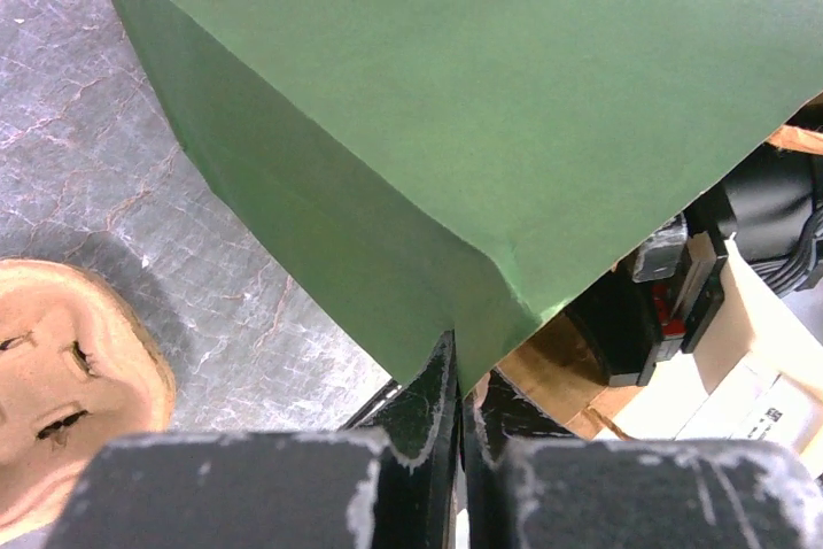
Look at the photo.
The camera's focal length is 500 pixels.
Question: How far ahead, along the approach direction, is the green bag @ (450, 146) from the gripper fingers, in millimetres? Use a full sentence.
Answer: Counting only the direction the gripper points, the green bag is ahead of the jaw tips by 20 mm.

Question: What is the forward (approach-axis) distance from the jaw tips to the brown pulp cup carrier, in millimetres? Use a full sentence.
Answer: The forward offset of the brown pulp cup carrier from the gripper's fingertips along the approach axis is 38 mm.

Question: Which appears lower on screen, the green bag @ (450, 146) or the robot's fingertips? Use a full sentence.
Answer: In the picture, the robot's fingertips appear lower than the green bag @ (450, 146).

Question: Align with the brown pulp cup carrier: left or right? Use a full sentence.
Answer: With respect to the fingers, the brown pulp cup carrier is located on the left.

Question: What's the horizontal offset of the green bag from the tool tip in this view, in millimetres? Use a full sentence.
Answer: Taken left-right from the claw, the green bag is located 2 mm to the left.

